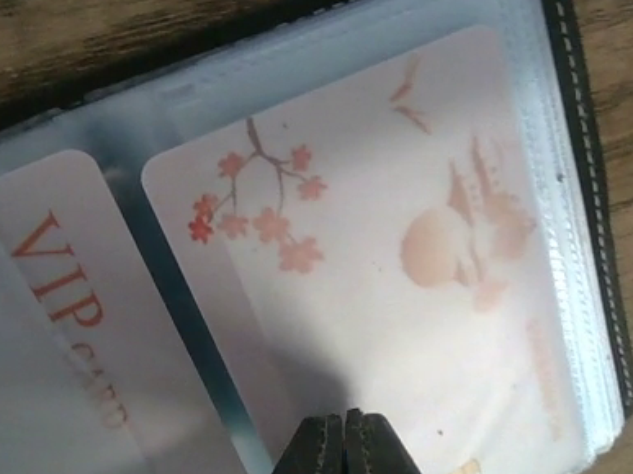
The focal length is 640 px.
the surface at [273, 324] depth value: 91 mm.
the surface at [537, 139] depth value: 100 mm.
the surface at [139, 85] depth from viewpoint: 83 mm.
